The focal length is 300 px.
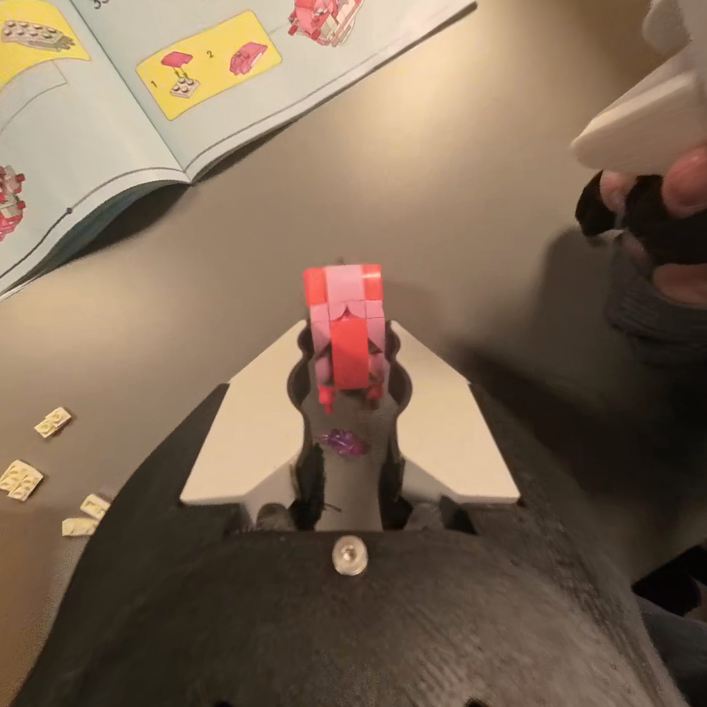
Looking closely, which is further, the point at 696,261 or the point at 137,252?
the point at 137,252

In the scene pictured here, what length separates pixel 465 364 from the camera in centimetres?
18.1

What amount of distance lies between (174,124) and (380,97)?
0.116 metres

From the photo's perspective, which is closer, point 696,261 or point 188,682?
point 188,682

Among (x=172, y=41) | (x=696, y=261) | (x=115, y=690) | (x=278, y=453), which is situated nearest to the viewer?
(x=115, y=690)

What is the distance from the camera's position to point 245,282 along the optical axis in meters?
0.171

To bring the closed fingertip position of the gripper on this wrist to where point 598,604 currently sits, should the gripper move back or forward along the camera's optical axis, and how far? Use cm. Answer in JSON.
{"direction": "back", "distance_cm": 10.4}

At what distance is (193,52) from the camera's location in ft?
0.527

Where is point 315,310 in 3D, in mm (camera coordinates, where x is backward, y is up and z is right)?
(-128, 18, -16)

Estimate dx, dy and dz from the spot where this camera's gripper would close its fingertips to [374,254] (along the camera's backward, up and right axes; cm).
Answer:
(-2.3, 4.3, 1.2)

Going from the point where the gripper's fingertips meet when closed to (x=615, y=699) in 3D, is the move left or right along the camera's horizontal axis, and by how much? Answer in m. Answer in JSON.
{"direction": "right", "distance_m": 0.032}

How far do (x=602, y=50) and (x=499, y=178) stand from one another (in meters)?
0.099

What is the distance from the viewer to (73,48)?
14.7cm

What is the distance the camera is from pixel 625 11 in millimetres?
178

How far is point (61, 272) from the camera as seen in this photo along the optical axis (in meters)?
0.165

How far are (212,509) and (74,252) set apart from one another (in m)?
0.185

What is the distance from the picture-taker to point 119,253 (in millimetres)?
166

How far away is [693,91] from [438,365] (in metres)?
0.088

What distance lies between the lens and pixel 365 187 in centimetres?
17.4

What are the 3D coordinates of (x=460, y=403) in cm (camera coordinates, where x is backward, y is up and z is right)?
(-8.7, -1.5, 3.1)

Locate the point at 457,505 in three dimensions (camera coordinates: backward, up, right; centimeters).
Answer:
(-6.3, -3.2, 2.2)

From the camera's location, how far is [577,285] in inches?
7.22

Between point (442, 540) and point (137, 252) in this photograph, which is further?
point (137, 252)

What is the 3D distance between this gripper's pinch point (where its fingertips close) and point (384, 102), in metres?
0.133

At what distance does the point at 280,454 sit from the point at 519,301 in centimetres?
17.2

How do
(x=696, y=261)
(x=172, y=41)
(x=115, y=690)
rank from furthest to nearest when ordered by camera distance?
(x=172, y=41) > (x=696, y=261) > (x=115, y=690)

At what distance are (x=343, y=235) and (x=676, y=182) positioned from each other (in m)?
0.134
